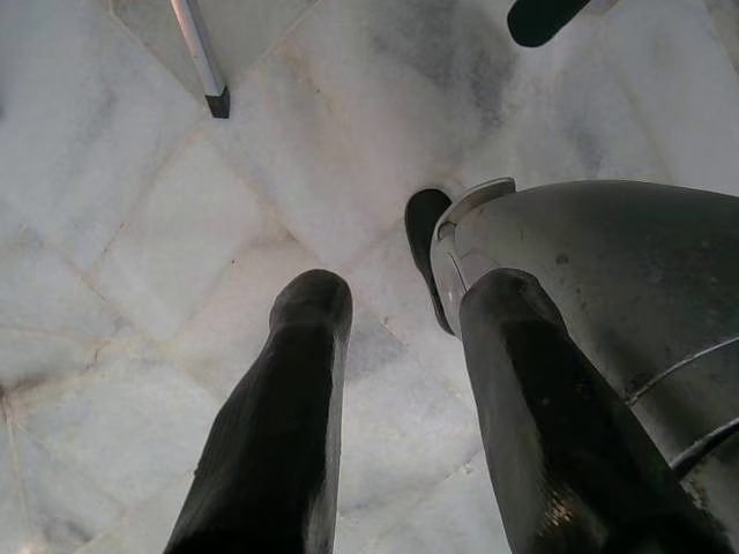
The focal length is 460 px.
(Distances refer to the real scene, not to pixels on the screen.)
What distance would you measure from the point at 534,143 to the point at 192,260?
0.445 m

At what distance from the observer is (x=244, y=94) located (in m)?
0.547

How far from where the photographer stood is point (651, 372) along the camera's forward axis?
9.8 cm

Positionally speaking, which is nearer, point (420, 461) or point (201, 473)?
point (201, 473)

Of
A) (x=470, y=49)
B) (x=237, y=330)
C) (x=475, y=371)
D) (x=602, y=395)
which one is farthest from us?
(x=237, y=330)

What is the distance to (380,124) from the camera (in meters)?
0.552

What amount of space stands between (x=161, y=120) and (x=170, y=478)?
18.72 inches

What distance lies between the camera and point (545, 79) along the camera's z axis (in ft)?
1.768

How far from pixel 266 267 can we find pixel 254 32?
0.911 ft

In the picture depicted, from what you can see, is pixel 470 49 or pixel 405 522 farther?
pixel 405 522

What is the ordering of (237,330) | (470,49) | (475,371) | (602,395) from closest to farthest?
(602,395) → (475,371) → (470,49) → (237,330)

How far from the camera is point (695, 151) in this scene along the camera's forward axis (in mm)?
549

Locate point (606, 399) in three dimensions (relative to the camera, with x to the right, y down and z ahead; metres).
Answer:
(0.032, 0.016, 0.064)

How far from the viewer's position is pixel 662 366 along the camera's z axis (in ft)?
0.317

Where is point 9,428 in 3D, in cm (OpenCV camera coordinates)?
(-50.1, 19.8, 63.3)

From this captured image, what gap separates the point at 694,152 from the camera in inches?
21.65

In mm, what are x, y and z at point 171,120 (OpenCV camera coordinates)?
(-244, -199, 555)

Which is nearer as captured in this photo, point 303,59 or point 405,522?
point 303,59

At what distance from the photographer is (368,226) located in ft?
1.880

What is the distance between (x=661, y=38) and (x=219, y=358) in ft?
2.166

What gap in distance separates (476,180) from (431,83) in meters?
0.126

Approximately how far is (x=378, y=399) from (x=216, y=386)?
8.47 inches

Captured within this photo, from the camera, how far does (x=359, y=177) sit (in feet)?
1.848
